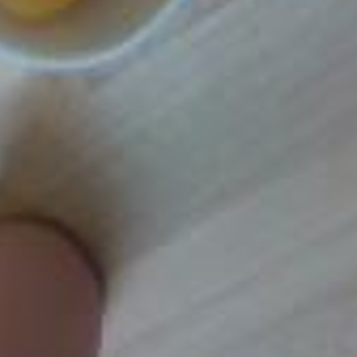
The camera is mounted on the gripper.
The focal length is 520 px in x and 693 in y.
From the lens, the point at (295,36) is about 22.0 cm away.
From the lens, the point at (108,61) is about 22.6 cm away.
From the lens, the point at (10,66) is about 22.7 cm away.
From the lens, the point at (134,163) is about 24.9 cm away.
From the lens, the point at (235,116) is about 23.7 cm away.
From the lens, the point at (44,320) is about 23.3 cm away.
